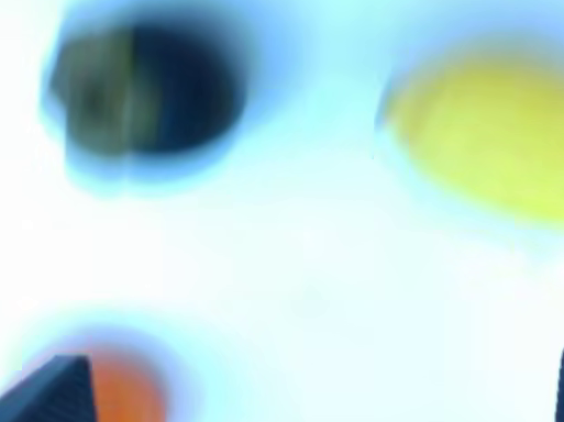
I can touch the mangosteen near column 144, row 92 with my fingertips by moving 0.05 meters left, 0.03 meters up and 0.10 meters forward.
